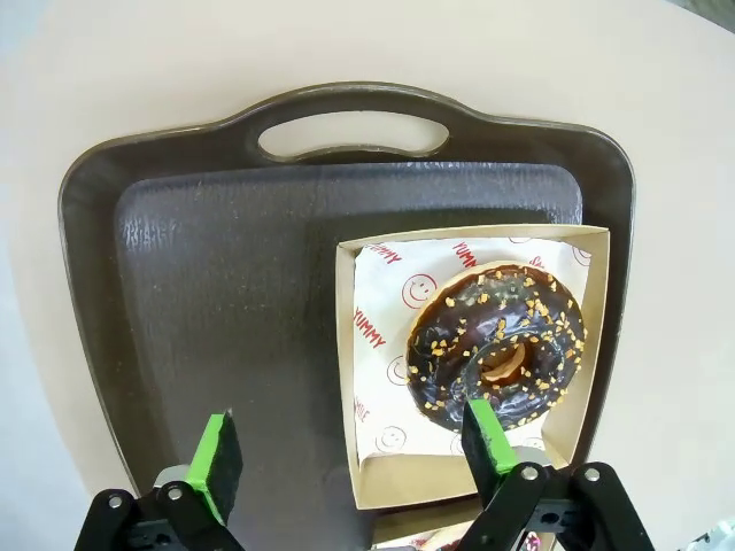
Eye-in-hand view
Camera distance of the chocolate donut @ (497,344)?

Approx. 17.9 centimeters.

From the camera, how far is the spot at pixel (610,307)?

Approx. 20.2 centimeters.

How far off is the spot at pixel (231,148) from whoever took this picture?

Approx. 17.2 centimeters.

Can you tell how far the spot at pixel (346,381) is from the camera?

Approx. 20.0 centimeters.

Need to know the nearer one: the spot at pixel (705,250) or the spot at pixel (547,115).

The spot at pixel (547,115).

